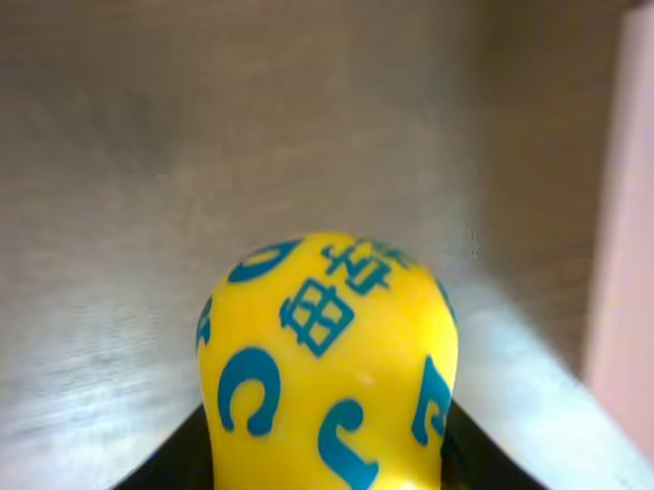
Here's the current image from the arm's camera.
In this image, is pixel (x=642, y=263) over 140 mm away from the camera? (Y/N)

Y.

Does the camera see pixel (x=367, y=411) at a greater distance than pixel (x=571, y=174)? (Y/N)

N.

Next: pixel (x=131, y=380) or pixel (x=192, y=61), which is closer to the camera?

pixel (x=192, y=61)

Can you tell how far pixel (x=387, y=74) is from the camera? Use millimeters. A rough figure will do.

The camera is 170 mm from pixel (x=387, y=74).

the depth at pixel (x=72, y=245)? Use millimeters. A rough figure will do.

185 mm.

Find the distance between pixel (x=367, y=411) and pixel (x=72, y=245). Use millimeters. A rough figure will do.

About 168 mm, straight-line.

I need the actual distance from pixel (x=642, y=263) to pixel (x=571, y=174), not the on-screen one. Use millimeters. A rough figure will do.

roughly 58 mm

